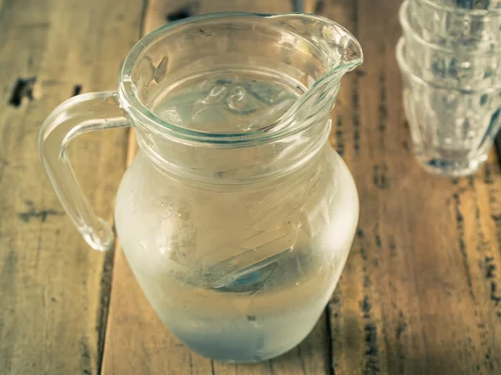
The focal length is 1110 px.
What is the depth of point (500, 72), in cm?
79.2
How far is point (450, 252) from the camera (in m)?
0.746
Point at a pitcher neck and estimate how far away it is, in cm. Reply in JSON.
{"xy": [234, 156], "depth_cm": 56.9}
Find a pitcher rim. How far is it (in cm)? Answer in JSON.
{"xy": [200, 135], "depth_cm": 55.6}
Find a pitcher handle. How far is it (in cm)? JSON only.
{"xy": [61, 167], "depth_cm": 62.8}
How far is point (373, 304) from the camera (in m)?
0.710
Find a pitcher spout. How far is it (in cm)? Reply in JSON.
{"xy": [316, 62], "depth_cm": 62.2}
